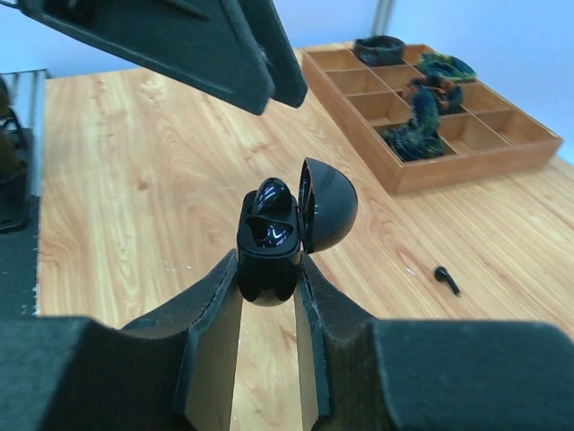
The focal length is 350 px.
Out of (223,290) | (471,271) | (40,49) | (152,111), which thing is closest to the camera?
(223,290)

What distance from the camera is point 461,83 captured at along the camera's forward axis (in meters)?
0.578

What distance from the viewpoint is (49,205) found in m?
0.404

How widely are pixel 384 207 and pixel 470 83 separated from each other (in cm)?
31.9

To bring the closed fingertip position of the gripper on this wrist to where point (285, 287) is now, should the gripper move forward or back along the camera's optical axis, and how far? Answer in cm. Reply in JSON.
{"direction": "back", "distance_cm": 3.6}

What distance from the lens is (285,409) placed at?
0.884ft

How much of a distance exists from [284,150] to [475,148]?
0.932ft

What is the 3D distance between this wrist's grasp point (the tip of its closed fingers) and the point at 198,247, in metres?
0.242

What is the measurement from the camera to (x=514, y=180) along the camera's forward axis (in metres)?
0.485

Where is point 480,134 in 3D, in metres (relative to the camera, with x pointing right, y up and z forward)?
(0.284, 0.114, 0.501)

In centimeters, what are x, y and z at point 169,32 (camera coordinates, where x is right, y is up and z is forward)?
(-4.1, 6.4, 12.3)

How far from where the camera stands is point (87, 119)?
0.532 metres

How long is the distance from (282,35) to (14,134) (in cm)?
47.0

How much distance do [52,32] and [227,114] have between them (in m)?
0.350

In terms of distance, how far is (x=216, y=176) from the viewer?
0.457 m

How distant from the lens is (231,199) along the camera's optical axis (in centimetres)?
42.7

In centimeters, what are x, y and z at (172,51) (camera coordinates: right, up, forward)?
(-4.0, 5.8, 12.5)

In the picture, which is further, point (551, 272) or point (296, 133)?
point (296, 133)

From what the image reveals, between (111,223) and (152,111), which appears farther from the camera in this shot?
(152,111)

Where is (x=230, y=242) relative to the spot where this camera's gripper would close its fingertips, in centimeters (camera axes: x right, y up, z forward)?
(-5.3, -1.3, 23.2)

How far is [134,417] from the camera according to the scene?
0.047 metres

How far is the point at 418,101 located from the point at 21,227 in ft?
1.604

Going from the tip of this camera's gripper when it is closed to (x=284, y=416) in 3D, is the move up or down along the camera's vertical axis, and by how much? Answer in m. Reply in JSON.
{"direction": "down", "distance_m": 0.136}

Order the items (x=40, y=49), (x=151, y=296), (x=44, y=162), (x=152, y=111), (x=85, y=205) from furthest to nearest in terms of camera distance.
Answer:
(x=40, y=49) > (x=152, y=111) > (x=44, y=162) > (x=85, y=205) > (x=151, y=296)

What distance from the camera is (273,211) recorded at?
0.404 ft

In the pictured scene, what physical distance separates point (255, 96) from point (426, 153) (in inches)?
13.71
